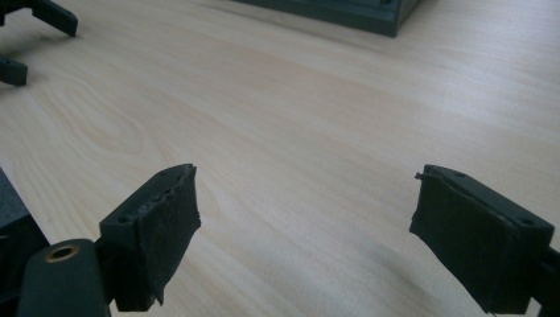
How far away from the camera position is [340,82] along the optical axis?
0.202 meters

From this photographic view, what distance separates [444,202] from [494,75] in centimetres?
15.5

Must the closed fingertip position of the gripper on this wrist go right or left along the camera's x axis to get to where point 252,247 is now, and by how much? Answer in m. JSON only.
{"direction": "left", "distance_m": 0.021}

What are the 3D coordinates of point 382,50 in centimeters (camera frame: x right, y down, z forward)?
(8.0, -8.4, 22.3)

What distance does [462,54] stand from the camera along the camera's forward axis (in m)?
0.206

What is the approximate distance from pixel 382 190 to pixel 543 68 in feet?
0.494

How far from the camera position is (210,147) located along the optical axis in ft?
0.571

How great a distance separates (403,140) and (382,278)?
0.258 feet

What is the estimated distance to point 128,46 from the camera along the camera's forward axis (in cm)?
28.4

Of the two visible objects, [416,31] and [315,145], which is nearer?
[315,145]

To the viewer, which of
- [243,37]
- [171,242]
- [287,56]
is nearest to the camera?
[171,242]

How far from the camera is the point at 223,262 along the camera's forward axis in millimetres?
126

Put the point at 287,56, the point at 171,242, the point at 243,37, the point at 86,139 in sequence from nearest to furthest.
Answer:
1. the point at 171,242
2. the point at 86,139
3. the point at 287,56
4. the point at 243,37

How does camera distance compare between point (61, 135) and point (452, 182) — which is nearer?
point (452, 182)

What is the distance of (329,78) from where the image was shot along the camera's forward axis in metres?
0.207

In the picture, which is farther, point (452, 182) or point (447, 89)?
point (447, 89)

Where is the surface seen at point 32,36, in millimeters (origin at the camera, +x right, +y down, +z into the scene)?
(-290, -143, 335)

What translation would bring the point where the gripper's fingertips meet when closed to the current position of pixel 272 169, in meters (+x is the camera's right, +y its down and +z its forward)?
(-0.013, 0.000, 0.044)

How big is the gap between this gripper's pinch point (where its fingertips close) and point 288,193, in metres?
0.035

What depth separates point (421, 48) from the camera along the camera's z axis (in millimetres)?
219

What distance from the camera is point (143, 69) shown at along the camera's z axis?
24.9 cm

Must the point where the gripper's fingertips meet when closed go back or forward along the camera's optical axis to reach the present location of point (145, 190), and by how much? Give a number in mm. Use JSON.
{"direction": "back", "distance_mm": 37}

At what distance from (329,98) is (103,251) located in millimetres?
159

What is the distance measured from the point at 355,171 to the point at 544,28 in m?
0.203

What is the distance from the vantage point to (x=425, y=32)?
23.3cm

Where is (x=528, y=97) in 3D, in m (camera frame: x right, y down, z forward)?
(0.149, -0.037, 0.170)

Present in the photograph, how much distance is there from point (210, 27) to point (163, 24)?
62 mm
